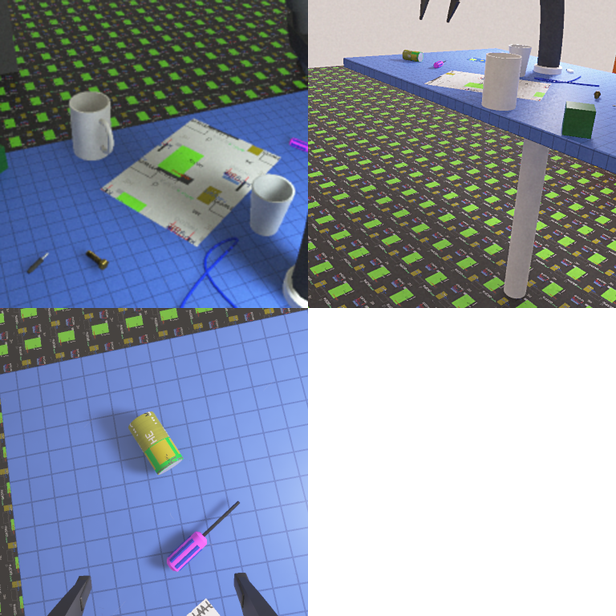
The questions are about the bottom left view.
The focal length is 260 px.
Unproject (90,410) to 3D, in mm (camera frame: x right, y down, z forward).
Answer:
(-75, -61, 319)

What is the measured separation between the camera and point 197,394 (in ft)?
1.00

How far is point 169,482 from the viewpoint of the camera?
29.8 cm

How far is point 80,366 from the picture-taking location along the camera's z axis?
327mm

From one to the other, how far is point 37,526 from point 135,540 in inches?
4.47

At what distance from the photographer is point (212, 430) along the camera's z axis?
0.30m

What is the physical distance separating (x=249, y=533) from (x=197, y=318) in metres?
1.24

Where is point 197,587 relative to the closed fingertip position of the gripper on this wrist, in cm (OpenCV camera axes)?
(4.1, 6.5, 12.5)

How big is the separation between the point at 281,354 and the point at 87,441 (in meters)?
0.25

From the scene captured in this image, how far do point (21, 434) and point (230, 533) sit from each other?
0.27m

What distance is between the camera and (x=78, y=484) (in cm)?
31.0

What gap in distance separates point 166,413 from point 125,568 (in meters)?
0.18

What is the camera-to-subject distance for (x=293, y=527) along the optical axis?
27.6cm

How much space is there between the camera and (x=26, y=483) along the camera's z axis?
0.32 m

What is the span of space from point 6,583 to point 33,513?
115.8 centimetres

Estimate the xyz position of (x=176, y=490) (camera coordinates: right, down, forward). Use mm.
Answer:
(26, 32, 296)

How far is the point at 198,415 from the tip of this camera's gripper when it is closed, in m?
0.20

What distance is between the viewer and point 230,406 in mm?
299

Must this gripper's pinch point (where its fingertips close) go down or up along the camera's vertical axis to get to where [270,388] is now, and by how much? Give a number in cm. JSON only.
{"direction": "up", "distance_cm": 15.4}

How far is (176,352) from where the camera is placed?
0.31 metres

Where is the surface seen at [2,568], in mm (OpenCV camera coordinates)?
(-680, 478, 1238)
